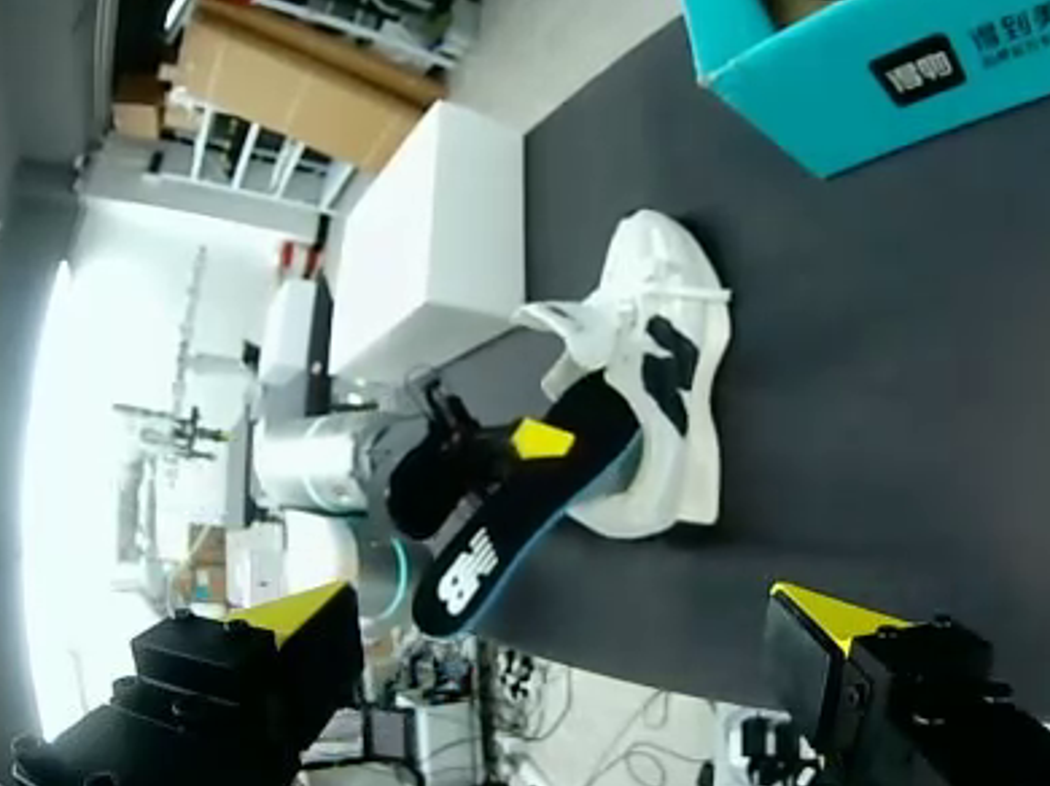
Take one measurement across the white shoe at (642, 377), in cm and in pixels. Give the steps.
Real size ≈ 24.2 cm
Opposite edges: (606, 255), (684, 521)
Size in the image = √((684 - 606)² + (521 - 255)²) = 277 px
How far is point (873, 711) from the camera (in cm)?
6.6
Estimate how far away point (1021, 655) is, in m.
0.242
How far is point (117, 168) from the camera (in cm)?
363.3
